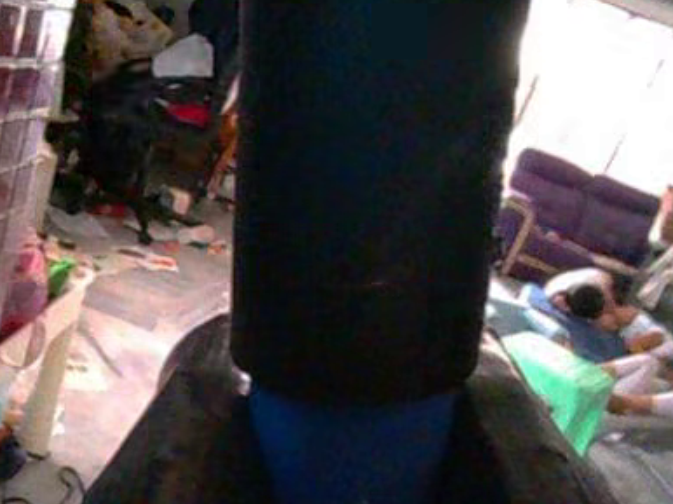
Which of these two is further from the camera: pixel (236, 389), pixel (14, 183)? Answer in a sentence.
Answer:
As for pixel (236, 389) and pixel (14, 183), the farther away is pixel (14, 183).
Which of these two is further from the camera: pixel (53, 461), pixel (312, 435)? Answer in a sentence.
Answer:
As for pixel (53, 461) and pixel (312, 435), the farther away is pixel (53, 461).
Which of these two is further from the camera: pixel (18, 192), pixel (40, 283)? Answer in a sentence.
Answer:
As for pixel (18, 192) and pixel (40, 283), the farther away is pixel (40, 283).
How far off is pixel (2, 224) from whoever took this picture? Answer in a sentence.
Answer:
The camera sees pixel (2, 224) at a depth of 669 mm.
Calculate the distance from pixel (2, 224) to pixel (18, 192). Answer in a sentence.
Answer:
The segment joining pixel (2, 224) and pixel (18, 192) has a length of 37 mm.
